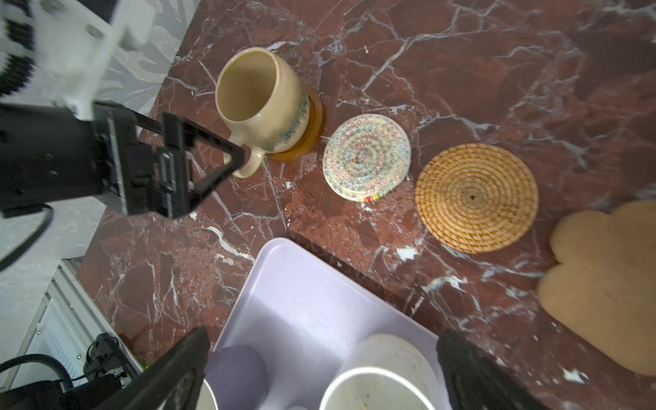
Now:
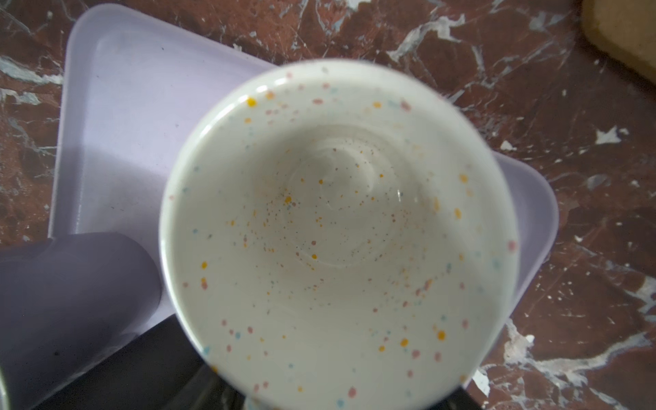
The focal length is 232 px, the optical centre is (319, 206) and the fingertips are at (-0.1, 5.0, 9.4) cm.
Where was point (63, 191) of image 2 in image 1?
[233, 317]
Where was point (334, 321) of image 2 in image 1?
out of view
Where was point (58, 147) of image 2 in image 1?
[239, 295]
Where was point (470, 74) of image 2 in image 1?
[472, 311]
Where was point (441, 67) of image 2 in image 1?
[453, 303]
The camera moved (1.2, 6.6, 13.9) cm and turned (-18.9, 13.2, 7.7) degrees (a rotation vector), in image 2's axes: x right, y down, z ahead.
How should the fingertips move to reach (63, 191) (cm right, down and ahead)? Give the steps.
Match in image 1: (233, 317)
Lens distortion: small
Without the rotation = (233, 317) rotated by (18.9, -13.2, -7.7) degrees = (190, 253)
Shift in x = 190 − 63 = 127 px
Pixels from centre = 190 − 319 = -129 px
Depth = (focal length × move right − pixels from centre × move ahead) ÷ shift = (232 × 1.2 − (-129) × 13.9) ÷ 127 = (278.4 − (-1793.1)) ÷ 127 = 2071.5 ÷ 127 = 16.3 cm
Right of the camera = (x − centre x) × depth ÷ focal length = (63 − 319) × 16.3 ÷ 232 = -18.0 cm
Down from the camera = (y − centre y) × depth ÷ focal length = (191 − 206) × 16.3 ÷ 232 = -1.1 cm
Offset = (right, down, depth) − fingertips = (-18.0, -1.1, 16.3) − (-0.1, 5.0, 9.4) = (-17.9, -6.1, 6.9) cm
Between the fingers? no
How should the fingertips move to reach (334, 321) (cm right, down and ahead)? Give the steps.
Match in image 1: out of view, so can't triangulate
Depth ≈ 8.6 cm
Right of the camera ≈ 0.6 cm
Down from the camera ≈ 4.0 cm
Offset = (right, down, depth) − fingertips = (0.6, 4.0, 8.6) − (-0.1, 5.0, 9.4) = (0.7, -1.0, -0.8) cm
Between the fingers? maybe
